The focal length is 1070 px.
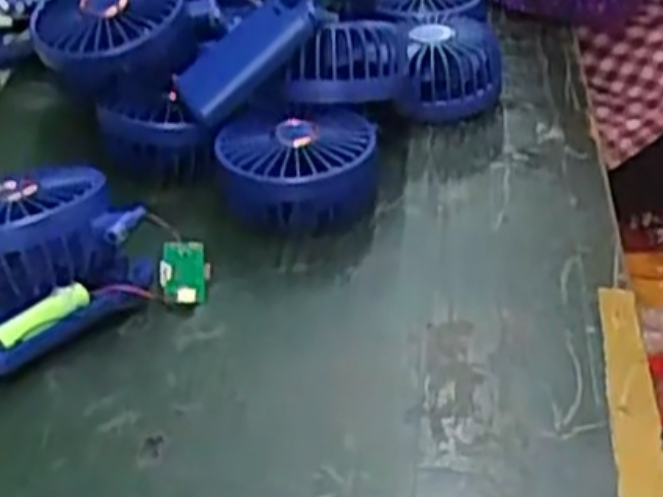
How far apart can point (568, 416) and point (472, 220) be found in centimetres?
16.7

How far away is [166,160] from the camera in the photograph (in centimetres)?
59.8

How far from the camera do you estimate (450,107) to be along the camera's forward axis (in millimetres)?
664

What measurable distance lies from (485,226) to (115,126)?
8.25 inches

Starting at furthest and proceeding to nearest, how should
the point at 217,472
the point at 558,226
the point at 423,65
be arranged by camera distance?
the point at 423,65
the point at 558,226
the point at 217,472

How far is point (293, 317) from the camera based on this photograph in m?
0.52

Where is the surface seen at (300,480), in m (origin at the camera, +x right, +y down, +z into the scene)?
(-0.013, 0.095, 0.437)

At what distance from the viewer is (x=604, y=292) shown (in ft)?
1.72

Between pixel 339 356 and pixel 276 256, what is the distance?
87mm

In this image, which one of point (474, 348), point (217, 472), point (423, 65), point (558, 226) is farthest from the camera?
point (423, 65)

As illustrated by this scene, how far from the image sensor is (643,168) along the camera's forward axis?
0.96 meters

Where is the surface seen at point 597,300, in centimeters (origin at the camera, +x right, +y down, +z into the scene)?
(13.2, 2.6, 52.4)

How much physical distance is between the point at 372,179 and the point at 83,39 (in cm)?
16.9

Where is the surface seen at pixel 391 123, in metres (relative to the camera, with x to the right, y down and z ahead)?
(0.035, -0.073, 0.621)

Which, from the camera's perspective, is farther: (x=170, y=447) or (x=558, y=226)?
(x=558, y=226)

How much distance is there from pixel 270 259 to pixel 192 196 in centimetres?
6.8

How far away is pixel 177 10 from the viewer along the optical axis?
60.3 centimetres

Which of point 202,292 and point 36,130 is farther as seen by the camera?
point 36,130

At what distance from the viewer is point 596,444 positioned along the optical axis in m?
0.45

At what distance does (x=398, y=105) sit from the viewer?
633 millimetres

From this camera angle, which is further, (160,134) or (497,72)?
(497,72)

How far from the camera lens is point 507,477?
0.43m

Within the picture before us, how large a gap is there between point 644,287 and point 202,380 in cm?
60.1
